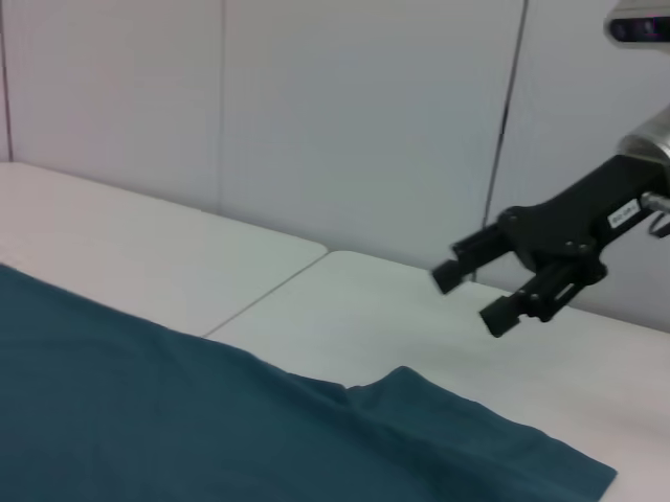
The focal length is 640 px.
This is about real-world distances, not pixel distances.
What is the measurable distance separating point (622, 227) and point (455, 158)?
0.344 meters

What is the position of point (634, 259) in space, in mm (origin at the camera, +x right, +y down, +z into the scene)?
(354, 5, 745)

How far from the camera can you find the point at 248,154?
912mm

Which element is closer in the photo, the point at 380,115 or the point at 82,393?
the point at 82,393

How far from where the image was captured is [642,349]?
0.692 m

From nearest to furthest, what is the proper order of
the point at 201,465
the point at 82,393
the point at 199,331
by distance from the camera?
the point at 201,465 → the point at 82,393 → the point at 199,331

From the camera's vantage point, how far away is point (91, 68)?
973mm

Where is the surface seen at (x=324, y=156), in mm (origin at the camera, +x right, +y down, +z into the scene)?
(-6, -135, 865)

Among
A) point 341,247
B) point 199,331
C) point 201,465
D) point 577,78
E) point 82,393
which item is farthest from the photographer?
point 341,247

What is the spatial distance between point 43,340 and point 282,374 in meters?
0.212

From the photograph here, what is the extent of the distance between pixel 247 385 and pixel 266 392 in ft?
0.060

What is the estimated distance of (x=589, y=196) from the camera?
18.77 inches

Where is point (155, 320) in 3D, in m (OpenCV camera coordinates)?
(-0.169, 0.064, 0.626)

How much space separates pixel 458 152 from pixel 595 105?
0.160 metres

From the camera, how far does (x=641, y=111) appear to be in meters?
0.700

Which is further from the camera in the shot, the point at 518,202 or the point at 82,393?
the point at 518,202

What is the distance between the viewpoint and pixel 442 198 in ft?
2.673

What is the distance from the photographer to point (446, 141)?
793mm

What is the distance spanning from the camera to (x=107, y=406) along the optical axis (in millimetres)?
482

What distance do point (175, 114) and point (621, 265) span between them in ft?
2.088

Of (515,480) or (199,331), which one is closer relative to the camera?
(515,480)

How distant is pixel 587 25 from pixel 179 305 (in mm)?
530

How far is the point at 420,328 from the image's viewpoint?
673 mm
